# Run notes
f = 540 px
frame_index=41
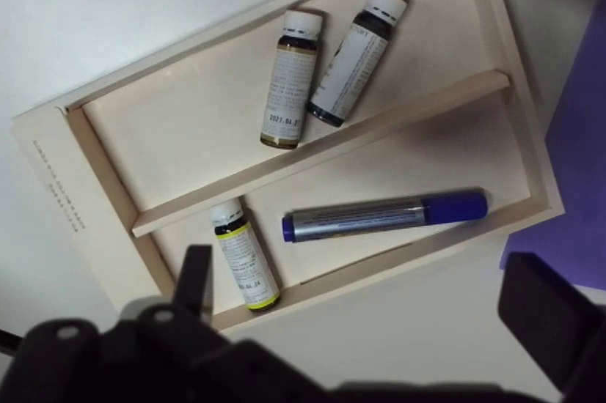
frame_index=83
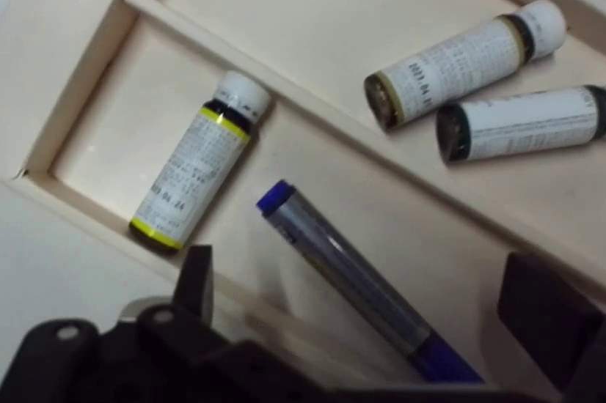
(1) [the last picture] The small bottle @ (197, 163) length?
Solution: 7.7 cm.
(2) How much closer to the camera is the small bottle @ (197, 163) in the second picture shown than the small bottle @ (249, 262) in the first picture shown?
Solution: 13.3 cm.
